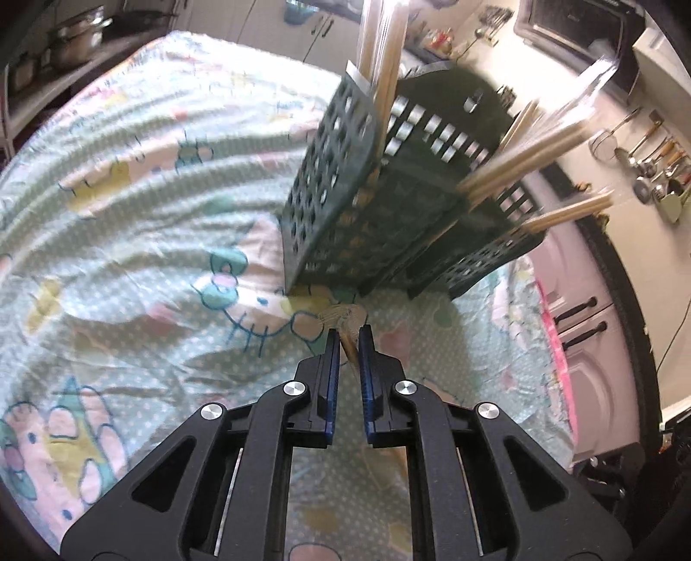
Can you tell me whether the spot at (x=300, y=120) or the spot at (x=416, y=79) is closer to the camera?
the spot at (x=416, y=79)
Out of the spot at (x=316, y=431) and the spot at (x=245, y=126), which is closer in?
the spot at (x=316, y=431)
If I'm looking through this camera, how far away is the spot at (x=180, y=449)? Measure in cm.
4.8 cm
If I drew a straight line from the spot at (x=300, y=120) to the spot at (x=416, y=79), how long would it be? Measure in cm.
19.4 cm
What's the distance from my viewpoint to the spot at (x=537, y=135)? Measure in cm.
7.2 cm
Estimate the real-world distance between the spot at (x=362, y=496) and the spot at (x=537, y=135). Measure in cm.
20.1 cm
